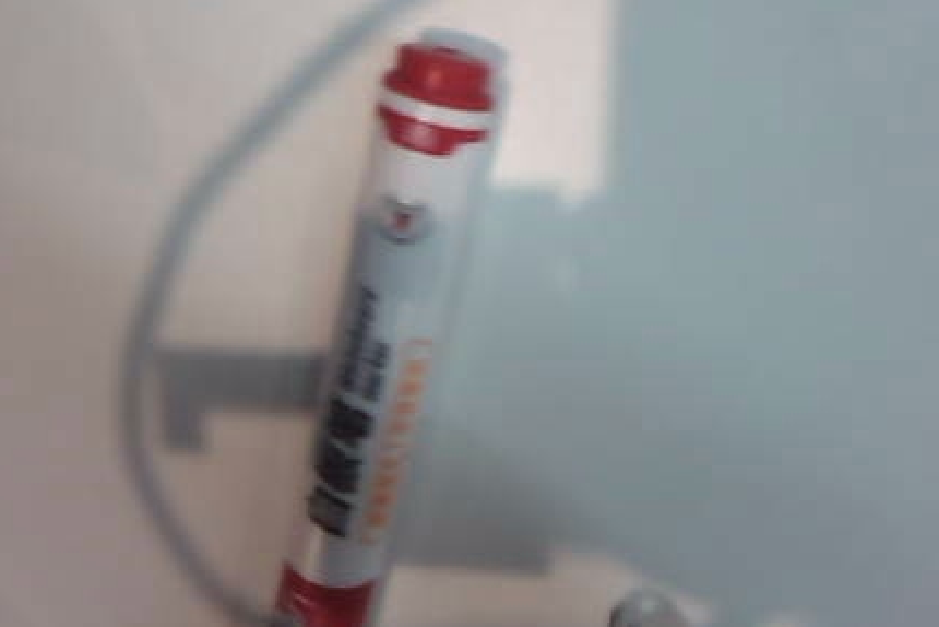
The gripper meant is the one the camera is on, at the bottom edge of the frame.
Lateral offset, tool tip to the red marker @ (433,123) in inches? left by 0.3
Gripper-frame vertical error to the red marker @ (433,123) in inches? up by 1.0
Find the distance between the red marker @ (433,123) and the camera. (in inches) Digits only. 5.3
